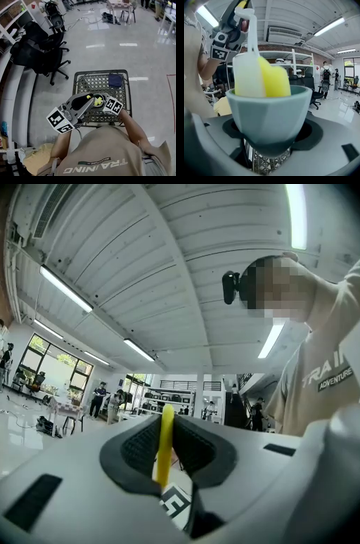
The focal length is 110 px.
Is the spot at (225, 372) set back farther from the camera than the spot at (96, 293)? (yes/no)
Yes.

Give me the depth of the spot at (88, 394). (in feet) A rough figure will do.
13 ft.

Find the depth of the spot at (160, 311). (in feet) A rough figure will do.
6 ft.

Is it the case that the spot at (247, 360) is closer to the camera than the spot at (254, 352)? (yes/no)
No.

Checking: how far is the spot at (144, 346) from my camera right now (feet)? A rough figure will do.
10 ft.

What is the distance between the spot at (247, 360) and the spot at (96, 293), measured point to point (feet)? A rough figure will do.
14 ft.

